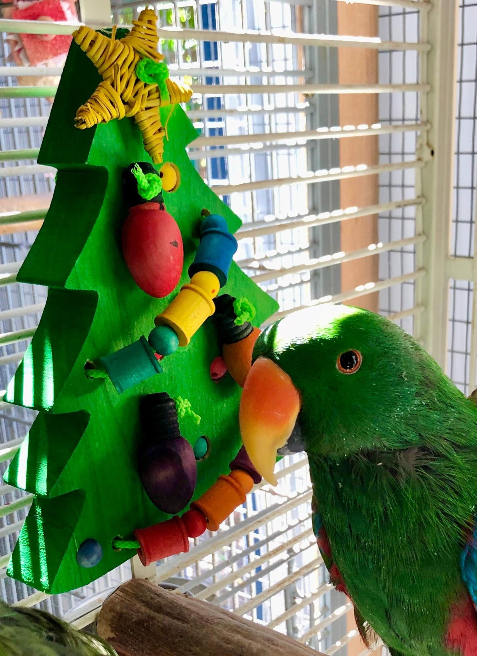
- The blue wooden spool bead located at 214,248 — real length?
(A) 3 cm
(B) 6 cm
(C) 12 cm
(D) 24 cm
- (A)
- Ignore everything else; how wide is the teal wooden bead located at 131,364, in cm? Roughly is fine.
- 2 cm
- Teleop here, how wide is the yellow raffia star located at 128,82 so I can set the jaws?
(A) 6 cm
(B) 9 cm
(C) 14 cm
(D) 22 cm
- (A)
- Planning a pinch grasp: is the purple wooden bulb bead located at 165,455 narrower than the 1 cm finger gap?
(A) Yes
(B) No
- (B)
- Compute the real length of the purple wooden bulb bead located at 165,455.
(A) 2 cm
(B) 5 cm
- (B)
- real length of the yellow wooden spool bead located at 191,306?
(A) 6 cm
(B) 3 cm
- (B)
